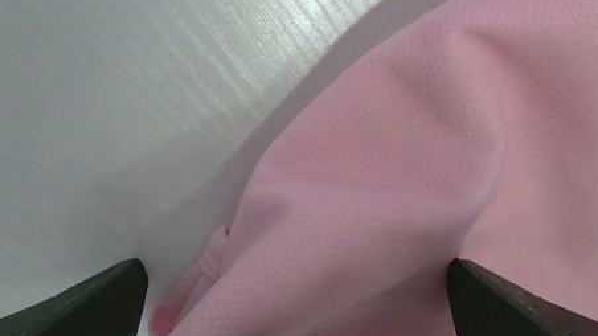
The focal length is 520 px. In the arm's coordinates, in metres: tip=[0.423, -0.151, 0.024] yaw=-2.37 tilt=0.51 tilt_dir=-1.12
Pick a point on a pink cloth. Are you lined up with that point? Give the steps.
Pink cloth: at (529, 134)
Where the gripper would land: (293, 271)
Error right in the picture ≈ 0.057 m
Error up in the picture ≈ 0.042 m
Picture right, in the arm's axes = (cos(yaw), sin(yaw)) = (cos(-2.37), sin(-2.37)) = (-0.717, -0.697)
Picture up, in the arm's axes = (-sin(yaw), cos(yaw)) = (0.697, -0.717)
Move = error right × picture right + error up × picture up = 0.057 × (-0.717, -0.697) + 0.042 × (0.697, -0.717) = (-0.012, -0.070) m
New position = tip + move = (0.423, -0.151) + (-0.012, -0.070) = (0.411, -0.221) m
Distance to move = √((-0.012)² + (-0.070)²) = 0.071 m
Lined up (within 0.02 m)? 0.071 ≥ 0.02, so no
